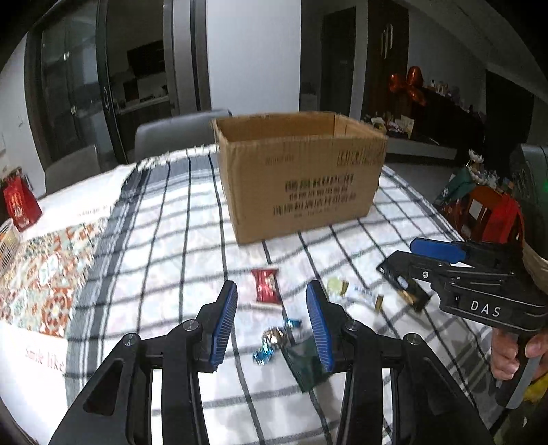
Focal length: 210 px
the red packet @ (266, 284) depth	23.9 cm
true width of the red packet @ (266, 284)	2.6 cm
